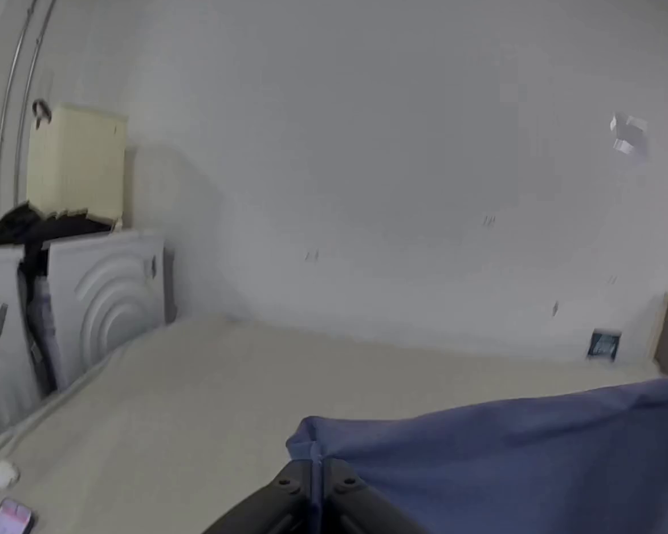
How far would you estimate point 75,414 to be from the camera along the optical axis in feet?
1.543

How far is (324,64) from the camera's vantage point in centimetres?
114.7

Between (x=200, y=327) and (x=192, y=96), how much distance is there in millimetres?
1020

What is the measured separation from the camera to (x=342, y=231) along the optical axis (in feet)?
3.975

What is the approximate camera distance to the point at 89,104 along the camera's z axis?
135.3 centimetres

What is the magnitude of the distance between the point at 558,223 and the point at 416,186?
0.579 meters

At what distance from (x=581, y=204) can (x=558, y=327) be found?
1.656 ft

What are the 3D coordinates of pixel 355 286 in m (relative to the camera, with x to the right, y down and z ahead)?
(0.081, 0.075, 1.223)

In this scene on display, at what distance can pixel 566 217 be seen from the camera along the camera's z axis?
106.3cm

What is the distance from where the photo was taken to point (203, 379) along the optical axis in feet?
2.278

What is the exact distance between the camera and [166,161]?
130.4 cm

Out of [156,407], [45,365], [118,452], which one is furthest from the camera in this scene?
[45,365]

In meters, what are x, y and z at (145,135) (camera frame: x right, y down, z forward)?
(-0.873, -0.663, 1.309)

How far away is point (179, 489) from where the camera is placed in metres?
0.361

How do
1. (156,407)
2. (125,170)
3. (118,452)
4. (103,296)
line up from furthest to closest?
(125,170), (103,296), (156,407), (118,452)

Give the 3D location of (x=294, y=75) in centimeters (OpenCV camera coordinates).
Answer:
(-14.7, -77.9, 117.1)

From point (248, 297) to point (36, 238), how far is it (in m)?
0.837

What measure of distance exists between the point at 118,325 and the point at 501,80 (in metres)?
1.671

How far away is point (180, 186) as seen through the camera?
1304mm

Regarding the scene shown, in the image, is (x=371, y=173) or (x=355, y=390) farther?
(x=371, y=173)

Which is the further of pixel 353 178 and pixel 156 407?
pixel 353 178

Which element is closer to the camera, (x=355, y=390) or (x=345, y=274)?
(x=355, y=390)

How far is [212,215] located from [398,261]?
77.7 centimetres
